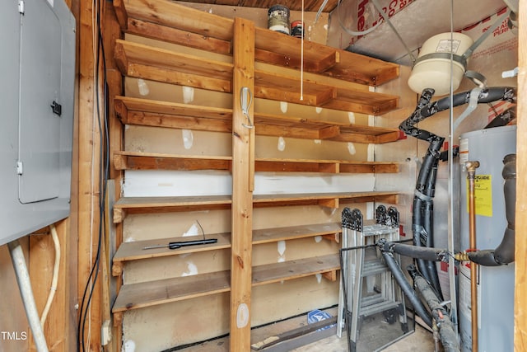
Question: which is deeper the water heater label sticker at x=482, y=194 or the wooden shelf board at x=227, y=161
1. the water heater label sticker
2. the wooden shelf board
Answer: 2. the wooden shelf board

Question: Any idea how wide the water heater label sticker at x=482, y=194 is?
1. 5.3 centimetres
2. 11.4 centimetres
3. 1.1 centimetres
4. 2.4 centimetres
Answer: 2. 11.4 centimetres

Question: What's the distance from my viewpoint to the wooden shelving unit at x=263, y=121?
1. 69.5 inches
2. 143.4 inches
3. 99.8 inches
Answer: 1. 69.5 inches

